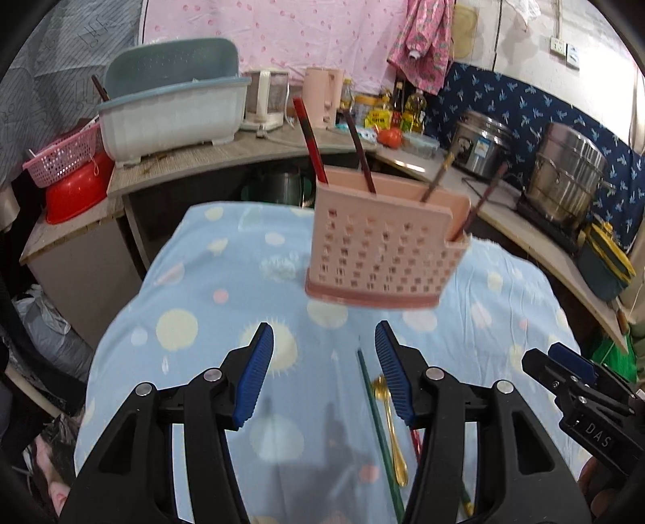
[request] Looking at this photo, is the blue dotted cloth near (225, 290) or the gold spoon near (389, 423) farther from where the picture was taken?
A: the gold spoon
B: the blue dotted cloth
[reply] B: the blue dotted cloth
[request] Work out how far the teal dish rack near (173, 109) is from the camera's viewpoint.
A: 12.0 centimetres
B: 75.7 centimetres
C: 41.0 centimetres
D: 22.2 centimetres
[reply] C: 41.0 centimetres
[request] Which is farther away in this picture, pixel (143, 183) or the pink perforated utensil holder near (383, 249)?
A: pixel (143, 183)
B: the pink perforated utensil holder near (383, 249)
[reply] A: pixel (143, 183)
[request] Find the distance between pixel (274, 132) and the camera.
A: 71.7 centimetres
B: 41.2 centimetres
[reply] A: 71.7 centimetres
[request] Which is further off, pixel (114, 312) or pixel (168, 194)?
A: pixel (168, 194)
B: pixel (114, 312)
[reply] A: pixel (168, 194)
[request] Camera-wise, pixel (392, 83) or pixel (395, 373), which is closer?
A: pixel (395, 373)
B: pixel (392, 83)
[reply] A: pixel (395, 373)
